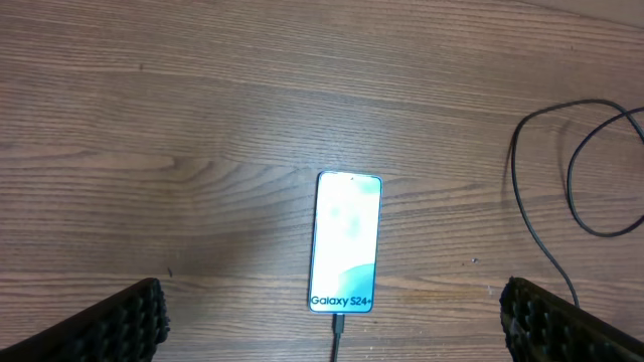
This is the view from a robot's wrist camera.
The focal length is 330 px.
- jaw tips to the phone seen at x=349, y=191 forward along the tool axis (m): 0.26
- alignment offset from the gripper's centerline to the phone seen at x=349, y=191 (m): 0.03 to the right / 0.10 down
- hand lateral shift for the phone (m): 0.03 to the right
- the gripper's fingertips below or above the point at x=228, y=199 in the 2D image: below
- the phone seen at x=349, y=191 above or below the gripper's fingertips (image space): above
